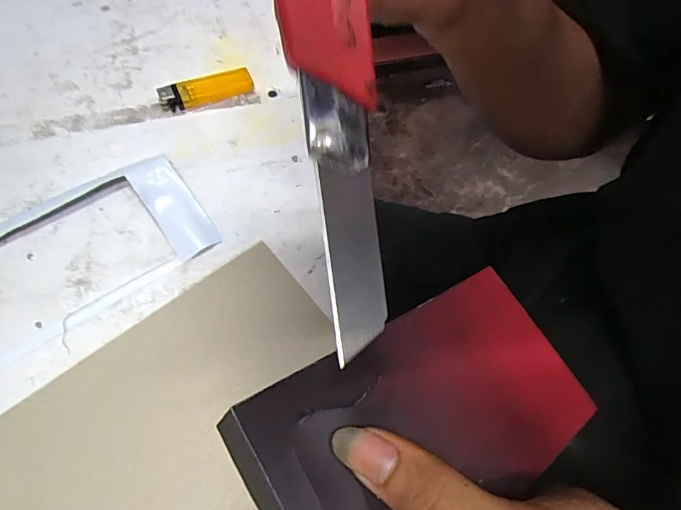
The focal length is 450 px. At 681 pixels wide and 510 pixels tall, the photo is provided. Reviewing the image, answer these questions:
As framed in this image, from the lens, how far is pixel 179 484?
265 millimetres

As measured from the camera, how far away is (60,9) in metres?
0.466

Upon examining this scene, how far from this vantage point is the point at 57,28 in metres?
0.448

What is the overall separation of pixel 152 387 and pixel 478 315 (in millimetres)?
207

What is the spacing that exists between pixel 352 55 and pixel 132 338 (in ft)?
0.818

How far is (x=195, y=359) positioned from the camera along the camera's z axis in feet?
0.969

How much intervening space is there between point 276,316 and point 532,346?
171 mm

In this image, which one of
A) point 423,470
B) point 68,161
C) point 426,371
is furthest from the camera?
point 68,161

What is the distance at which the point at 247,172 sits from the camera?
0.372m

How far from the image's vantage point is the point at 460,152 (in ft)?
4.240

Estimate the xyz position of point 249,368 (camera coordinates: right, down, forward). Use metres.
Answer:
(-0.060, 0.074, 0.295)

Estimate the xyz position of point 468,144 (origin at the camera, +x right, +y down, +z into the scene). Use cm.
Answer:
(37.0, -31.8, 130.6)

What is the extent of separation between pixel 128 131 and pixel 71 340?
0.185 metres

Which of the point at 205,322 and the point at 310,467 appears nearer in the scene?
the point at 310,467

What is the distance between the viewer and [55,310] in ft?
1.023

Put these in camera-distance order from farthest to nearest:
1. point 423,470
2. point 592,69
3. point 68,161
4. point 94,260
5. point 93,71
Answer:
point 93,71
point 68,161
point 94,260
point 592,69
point 423,470

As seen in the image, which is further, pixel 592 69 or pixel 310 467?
pixel 592 69

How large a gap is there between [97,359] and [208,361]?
0.239 feet

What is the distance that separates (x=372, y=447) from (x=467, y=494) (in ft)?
0.100

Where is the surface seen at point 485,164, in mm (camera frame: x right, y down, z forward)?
(408, -255, 1273)

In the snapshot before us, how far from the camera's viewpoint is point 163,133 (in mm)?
389

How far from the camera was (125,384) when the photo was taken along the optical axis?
28.7cm

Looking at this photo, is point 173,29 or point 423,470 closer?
point 423,470
